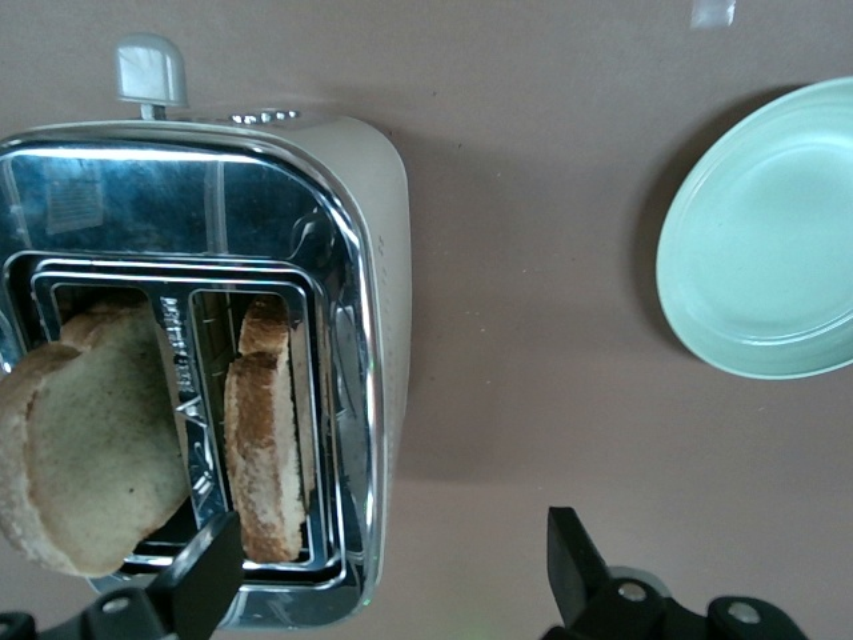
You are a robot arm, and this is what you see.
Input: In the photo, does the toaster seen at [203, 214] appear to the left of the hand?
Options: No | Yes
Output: Yes
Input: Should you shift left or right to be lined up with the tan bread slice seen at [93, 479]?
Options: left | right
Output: left
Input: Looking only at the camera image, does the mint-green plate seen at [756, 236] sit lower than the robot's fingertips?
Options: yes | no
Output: no
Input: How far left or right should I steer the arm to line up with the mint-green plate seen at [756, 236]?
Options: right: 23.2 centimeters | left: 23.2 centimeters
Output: right: 23.2 centimeters
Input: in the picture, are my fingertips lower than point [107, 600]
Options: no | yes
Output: no
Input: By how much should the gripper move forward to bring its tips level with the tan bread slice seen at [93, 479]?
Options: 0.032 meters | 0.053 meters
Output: 0.032 meters
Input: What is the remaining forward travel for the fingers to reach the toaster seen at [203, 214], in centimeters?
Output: 1.9 centimeters.
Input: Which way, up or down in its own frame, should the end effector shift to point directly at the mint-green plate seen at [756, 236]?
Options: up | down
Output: up
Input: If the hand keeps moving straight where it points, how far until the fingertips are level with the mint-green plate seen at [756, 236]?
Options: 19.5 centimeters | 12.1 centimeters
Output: 19.5 centimeters
